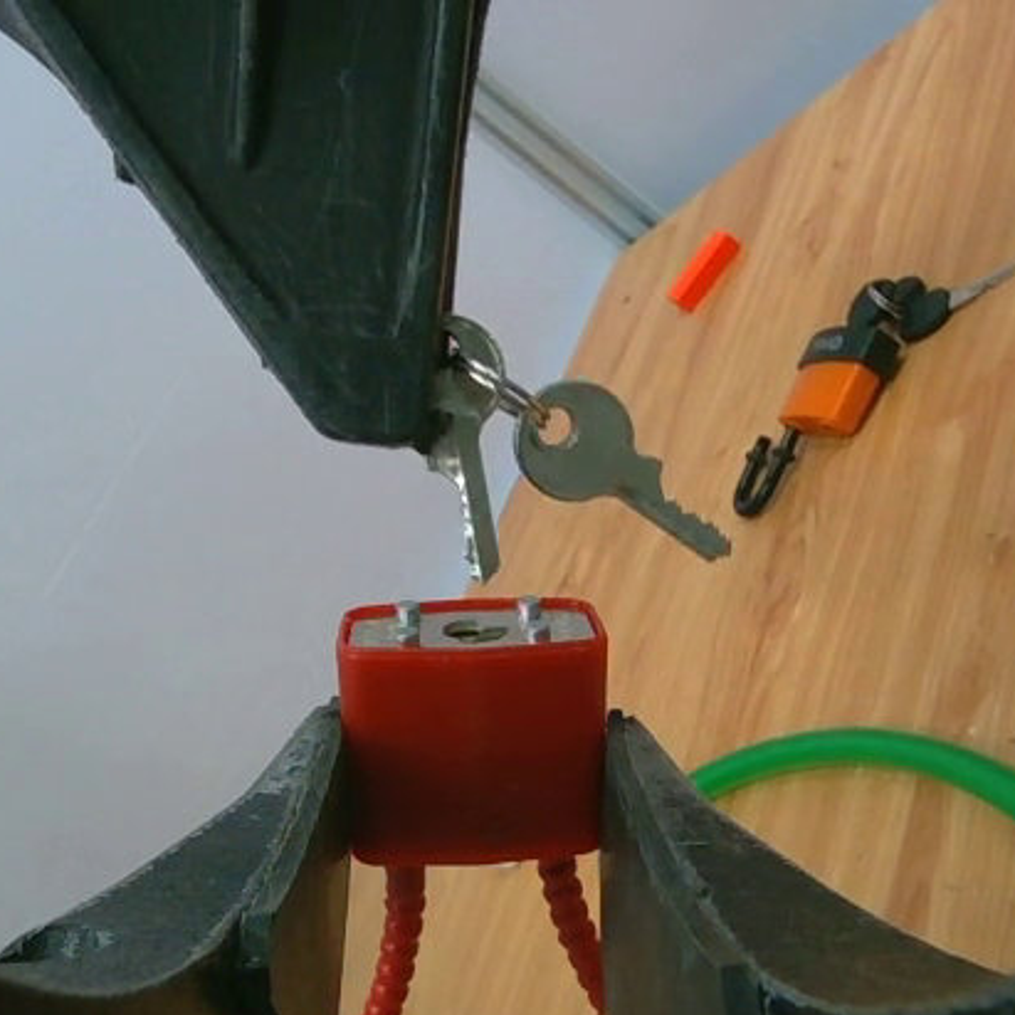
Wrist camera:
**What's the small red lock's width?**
3.2 cm

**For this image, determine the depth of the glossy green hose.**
33.4 cm

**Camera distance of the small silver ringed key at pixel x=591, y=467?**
13.4 cm

